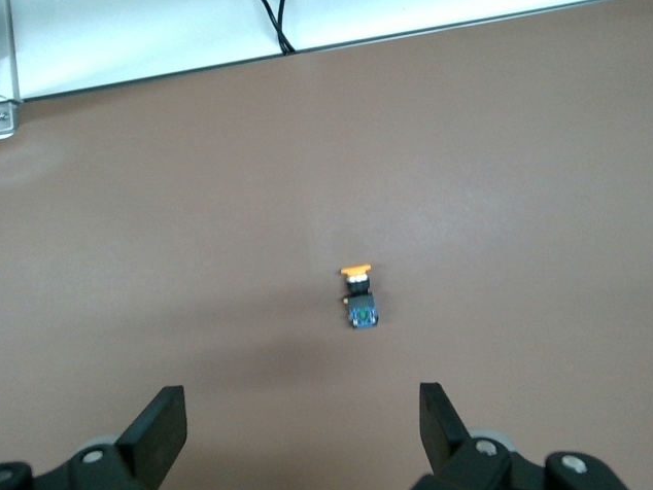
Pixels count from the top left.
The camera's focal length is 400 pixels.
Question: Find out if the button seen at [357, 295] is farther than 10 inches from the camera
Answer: Yes.

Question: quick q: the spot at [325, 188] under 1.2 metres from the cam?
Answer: Yes.

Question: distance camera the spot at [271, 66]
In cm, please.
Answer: About 54.9 centimetres.

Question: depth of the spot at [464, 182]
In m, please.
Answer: About 0.516 metres.

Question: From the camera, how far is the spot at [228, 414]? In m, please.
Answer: About 0.538 metres.

